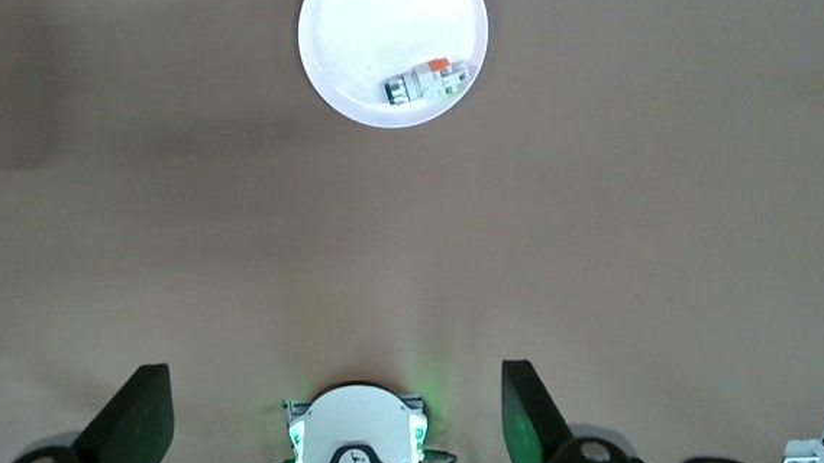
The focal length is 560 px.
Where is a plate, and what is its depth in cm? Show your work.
Pixel: (394, 6)
Endpoints: (299, 32), (487, 32)
Size in pixels = 487 - 299 = 188 px
Physical size ≈ 18.4 cm
Distance = focal length × physical size / size in pixels = 560 × 18.4 / 188 = 54.8 cm
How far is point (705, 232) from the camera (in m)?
0.66
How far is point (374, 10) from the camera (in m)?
0.55
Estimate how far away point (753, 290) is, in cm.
69.9
